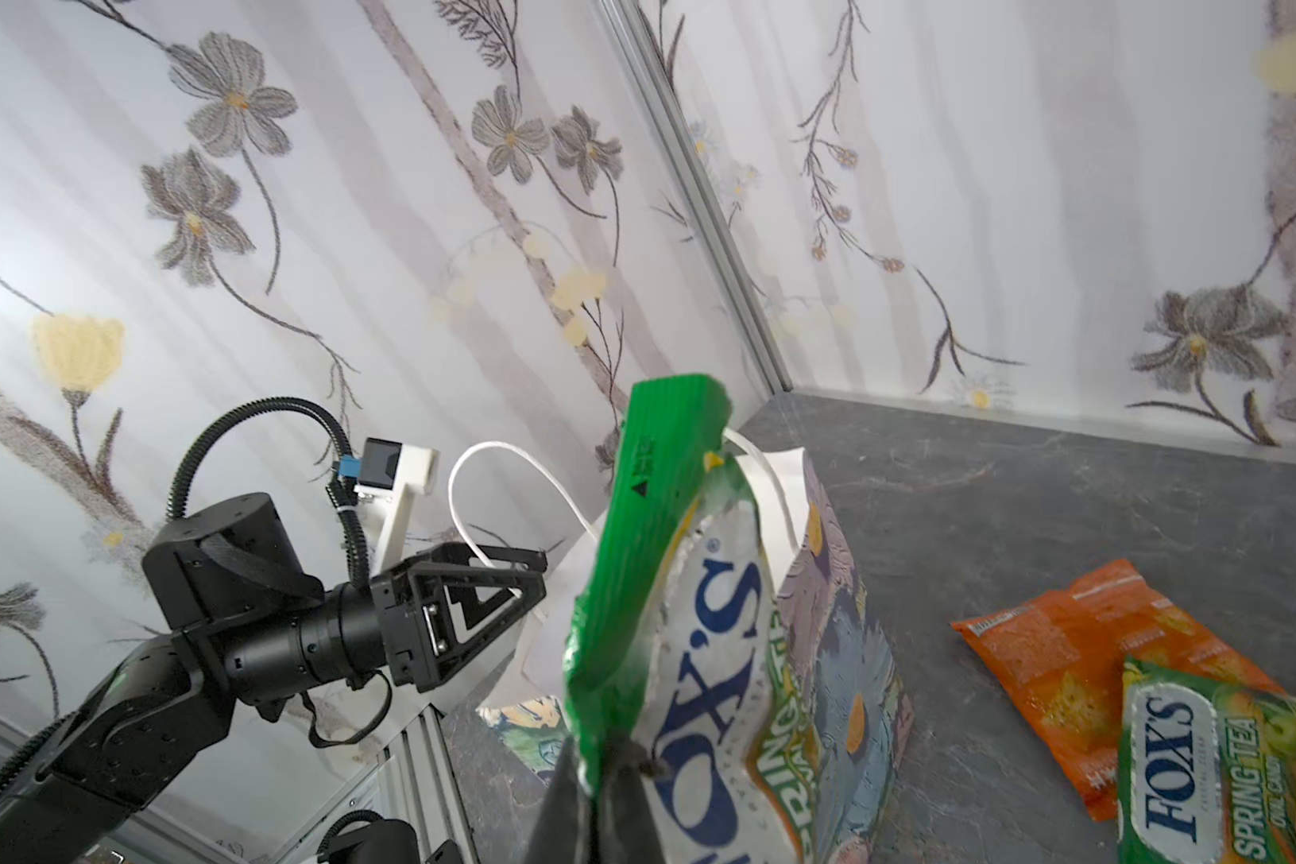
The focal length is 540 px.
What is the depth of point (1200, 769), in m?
0.304
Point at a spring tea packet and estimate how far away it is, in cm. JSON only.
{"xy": [1215, 761], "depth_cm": 30.2}
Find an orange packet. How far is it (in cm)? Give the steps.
Position in the image: (1076, 661)
Opposite edges: (1029, 724), (1182, 609)
Apparent span = √((1182 - 1029)² + (724 - 609)²) = 191 px
Real span ≈ 12.4 cm
Distance = focal length · real span / apparent span = 540 · 12.4 / 191 = 35.1 cm
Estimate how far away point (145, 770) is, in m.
0.315
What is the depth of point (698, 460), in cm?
9.8
